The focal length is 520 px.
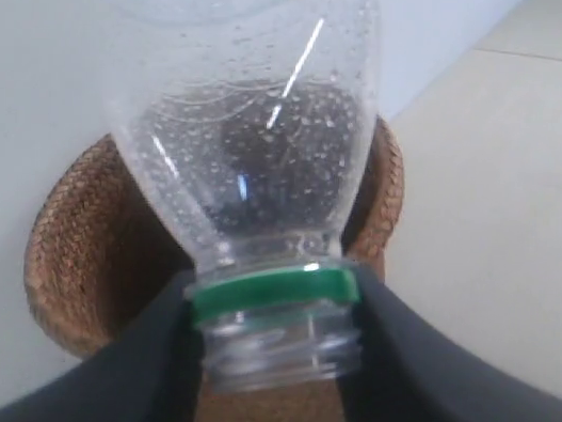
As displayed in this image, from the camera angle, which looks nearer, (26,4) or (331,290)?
(331,290)

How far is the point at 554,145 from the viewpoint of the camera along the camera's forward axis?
62.4 cm

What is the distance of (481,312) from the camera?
19.59 inches

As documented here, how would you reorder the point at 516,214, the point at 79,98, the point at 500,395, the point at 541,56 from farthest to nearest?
the point at 541,56 → the point at 516,214 → the point at 79,98 → the point at 500,395

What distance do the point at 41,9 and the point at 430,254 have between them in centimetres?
42.5

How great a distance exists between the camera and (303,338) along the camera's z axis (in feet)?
0.324

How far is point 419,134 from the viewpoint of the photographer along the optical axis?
710mm

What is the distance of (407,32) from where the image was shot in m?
0.682

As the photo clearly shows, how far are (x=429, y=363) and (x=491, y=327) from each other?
446mm

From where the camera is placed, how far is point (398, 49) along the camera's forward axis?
2.233 feet

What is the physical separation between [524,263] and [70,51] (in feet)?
1.482

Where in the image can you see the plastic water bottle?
(250, 134)

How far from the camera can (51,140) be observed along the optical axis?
0.420m

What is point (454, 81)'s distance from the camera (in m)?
0.776

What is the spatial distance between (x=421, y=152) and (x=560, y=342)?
29.6 centimetres

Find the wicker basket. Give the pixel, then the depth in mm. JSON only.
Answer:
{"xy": [73, 255], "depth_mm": 388}

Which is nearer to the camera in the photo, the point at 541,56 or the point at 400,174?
the point at 400,174

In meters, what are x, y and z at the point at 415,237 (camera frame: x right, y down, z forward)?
(0.147, 0.029, 0.581)

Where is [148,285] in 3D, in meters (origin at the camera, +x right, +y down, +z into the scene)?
(-0.124, 0.070, 0.492)
